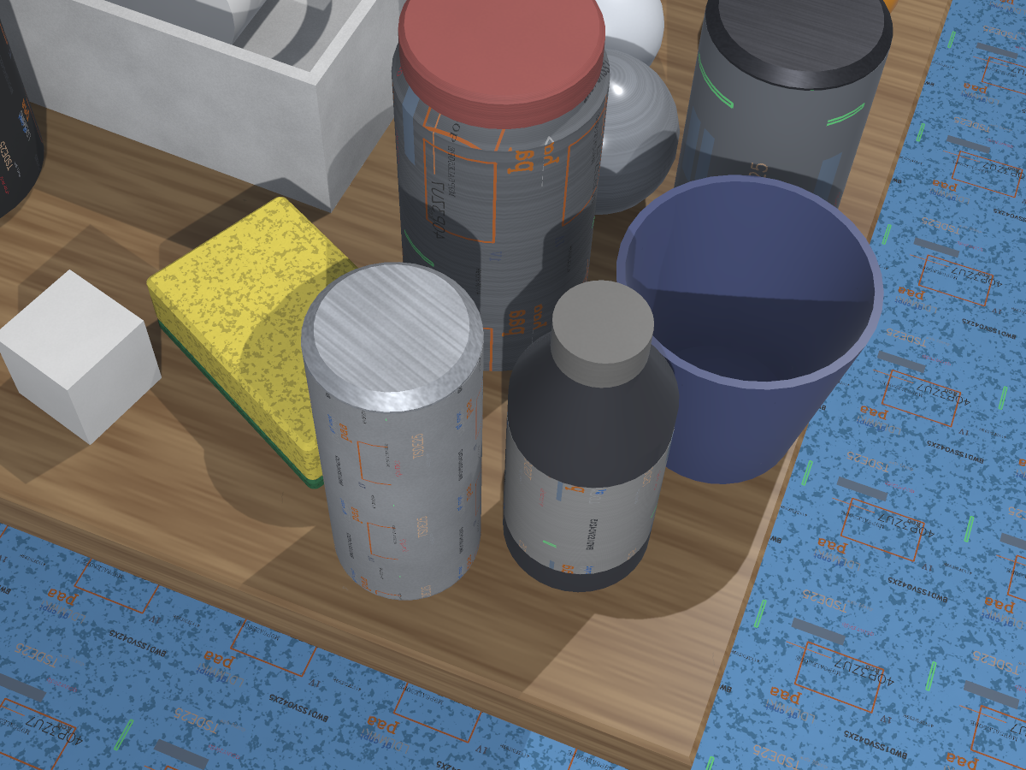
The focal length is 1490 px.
**the camera and the cup @ (750,314) less than 300 millimeters apart?**
no

**between the spot at pixel (174,85) and the bottle @ (587,441) which is further from camera**
the spot at pixel (174,85)

**What's the range from the camera to the spot at pixel (69,607) (mm)?**
around 1460 millimeters

**Based on this photo, what's the distance between the jar @ (501,153) and the bottle @ (587,441) (mm)?**
around 96 millimeters

**From where this photo was taken, how far away is the spot at pixel (635,56) (mm)?**
around 631 millimeters

**How far does the jar @ (501,153) lie from the point of view of this shot (mm)?**
around 471 millimeters

